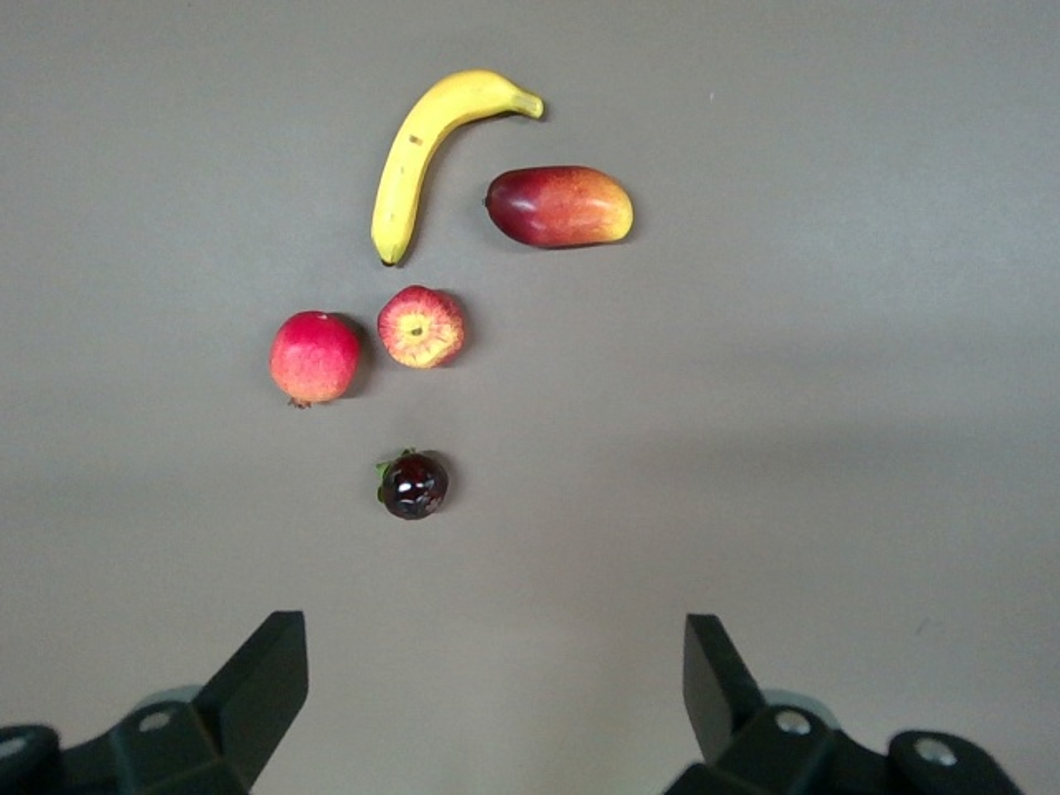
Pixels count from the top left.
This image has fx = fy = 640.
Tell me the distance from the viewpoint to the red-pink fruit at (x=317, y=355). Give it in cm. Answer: 53.5 centimetres
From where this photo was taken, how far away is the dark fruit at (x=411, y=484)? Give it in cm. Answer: 56.8 centimetres
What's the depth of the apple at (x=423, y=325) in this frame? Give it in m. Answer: 0.529 metres
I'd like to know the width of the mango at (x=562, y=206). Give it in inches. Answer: 2.5 inches
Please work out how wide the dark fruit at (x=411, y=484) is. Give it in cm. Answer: 5.7 centimetres
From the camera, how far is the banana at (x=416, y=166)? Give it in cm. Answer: 53.7 centimetres
